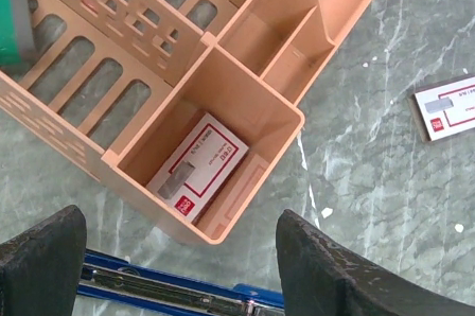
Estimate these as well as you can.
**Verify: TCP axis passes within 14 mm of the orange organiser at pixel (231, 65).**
no

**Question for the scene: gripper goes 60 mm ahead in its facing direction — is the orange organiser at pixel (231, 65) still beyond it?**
yes

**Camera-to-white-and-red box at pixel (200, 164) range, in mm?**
approximately 297 mm

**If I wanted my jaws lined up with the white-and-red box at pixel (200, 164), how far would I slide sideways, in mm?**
7 mm right

